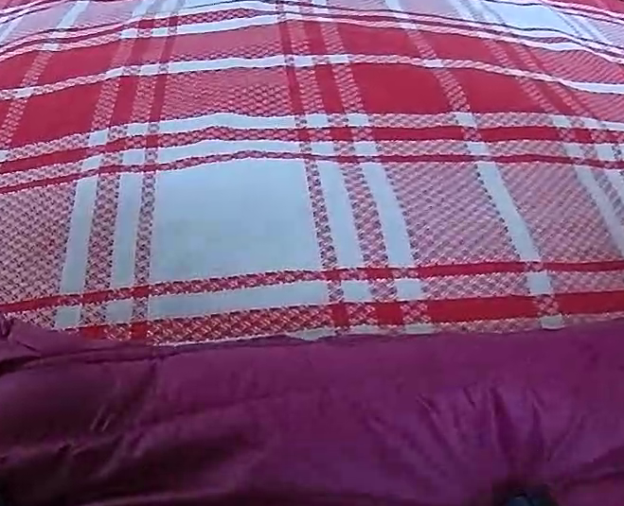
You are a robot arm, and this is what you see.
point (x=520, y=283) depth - 14 centimetres.
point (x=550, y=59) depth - 23 centimetres.
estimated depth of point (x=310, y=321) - 13 centimetres.
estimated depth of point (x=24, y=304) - 13 centimetres.
